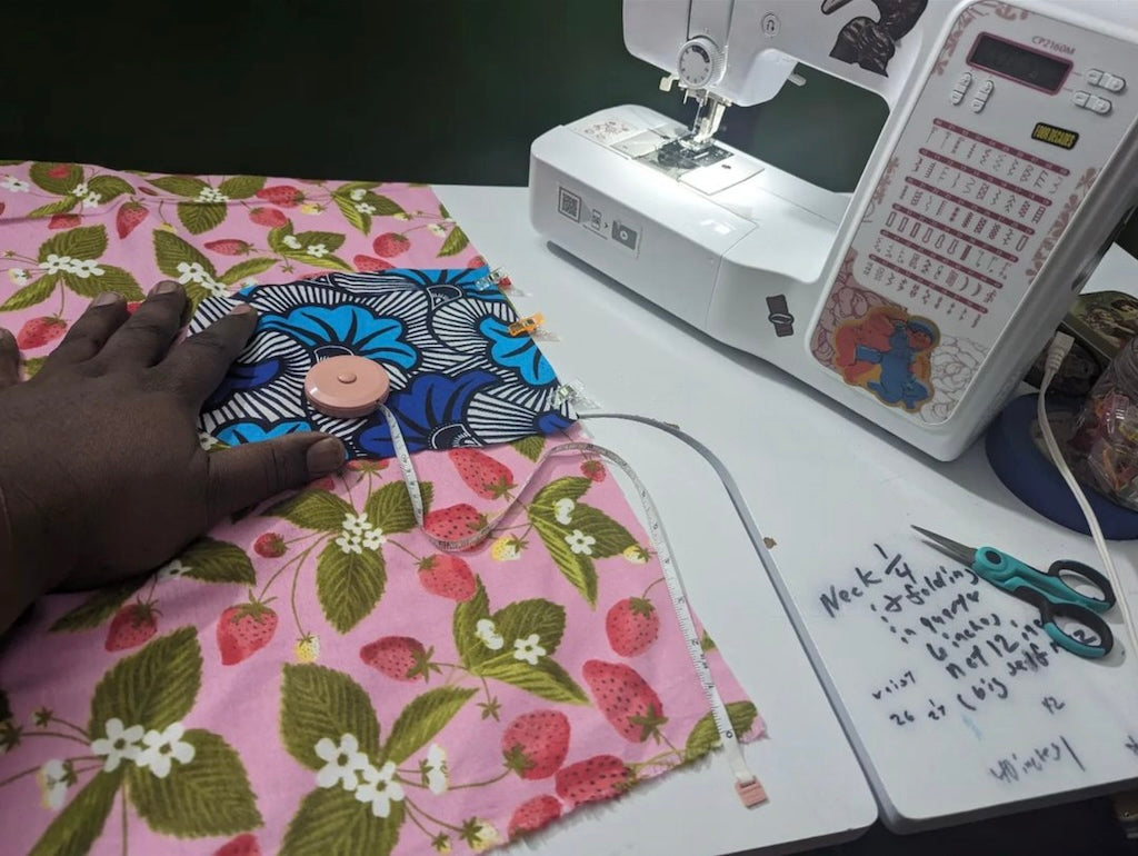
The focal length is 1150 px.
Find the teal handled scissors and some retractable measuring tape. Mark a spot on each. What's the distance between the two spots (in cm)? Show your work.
Teal handled scissors: at (1045, 591), depth: about 61.8 cm
Retractable measuring tape: at (370, 394), depth: about 66.5 cm
Gap across the image: about 38.5 cm
Depth gap = 66.5 - 61.8 = 4.7 cm
Straight-line distance = sqrt(gap across the image^2 + depth gap^2) = sqrt(38.5^2 + 4.7^2) = 38.8 cm
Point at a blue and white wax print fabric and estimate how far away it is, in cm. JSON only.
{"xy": [412, 349], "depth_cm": 71.8}
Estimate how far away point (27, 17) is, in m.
0.801
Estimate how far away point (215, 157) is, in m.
0.907
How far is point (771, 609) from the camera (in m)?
0.602
